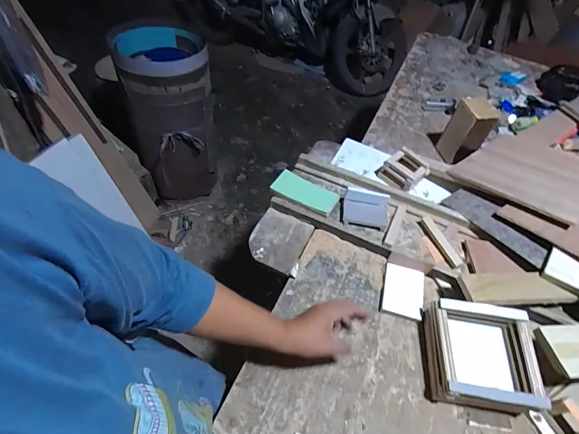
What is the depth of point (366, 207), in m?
0.67
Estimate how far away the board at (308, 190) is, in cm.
72.3
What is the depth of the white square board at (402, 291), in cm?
61.3
